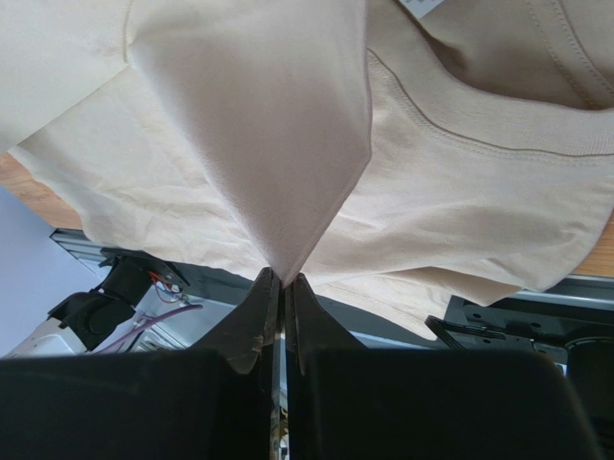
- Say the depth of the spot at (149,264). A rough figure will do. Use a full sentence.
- The distance between the lens and the spot at (149,264) is 62 cm.
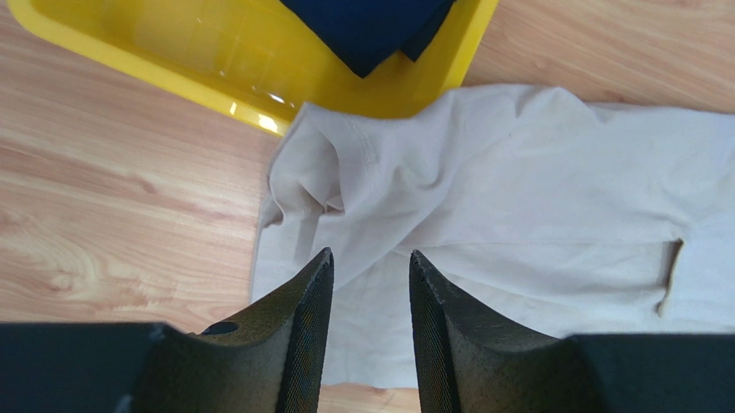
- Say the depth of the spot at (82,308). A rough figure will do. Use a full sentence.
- The distance between the lens and the spot at (82,308) is 30 cm.
